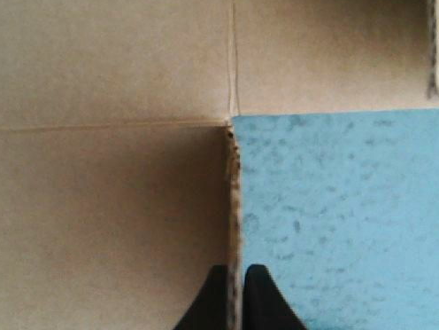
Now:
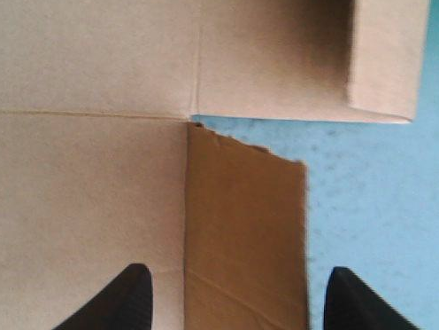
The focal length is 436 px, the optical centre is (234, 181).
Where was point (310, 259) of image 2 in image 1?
[338, 270]
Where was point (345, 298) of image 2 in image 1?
on the gripper
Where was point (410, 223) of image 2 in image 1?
out of view
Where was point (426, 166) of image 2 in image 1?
out of view
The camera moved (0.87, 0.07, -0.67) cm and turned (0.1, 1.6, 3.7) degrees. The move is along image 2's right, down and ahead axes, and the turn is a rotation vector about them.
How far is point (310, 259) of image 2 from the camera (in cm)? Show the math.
Same point in image 1: (338, 270)
Lens distortion: small
Without the rotation = (338, 270) rotated by (-0.1, -1.6, -3.7) degrees = (331, 264)
Disparity in x = 331 − 310 = 21 px
Pixels from centre = 331 − 234 = 97 px
Depth = (focal length × move right − pixels from centre × move ahead) ÷ disparity = (436 × 0.87 − 97 × (-0.67)) ÷ 21 = (379.32 − (-64.99)) ÷ 21 = 444.31 ÷ 21 = 21.2 cm
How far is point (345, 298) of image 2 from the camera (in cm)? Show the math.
Same point in image 1: it moves with the camera, so can't triangulate
Depth by eye ≈ 10.2 cm
